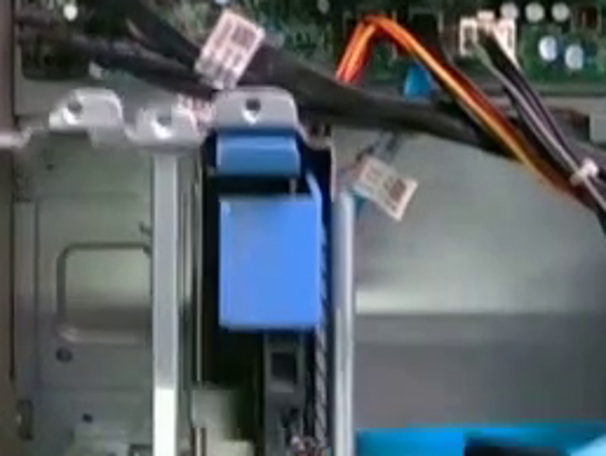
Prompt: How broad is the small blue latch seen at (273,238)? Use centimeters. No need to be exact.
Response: 2 cm

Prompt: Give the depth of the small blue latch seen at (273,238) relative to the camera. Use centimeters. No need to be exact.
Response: 19 cm

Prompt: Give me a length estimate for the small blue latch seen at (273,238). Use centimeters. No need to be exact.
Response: 4 cm

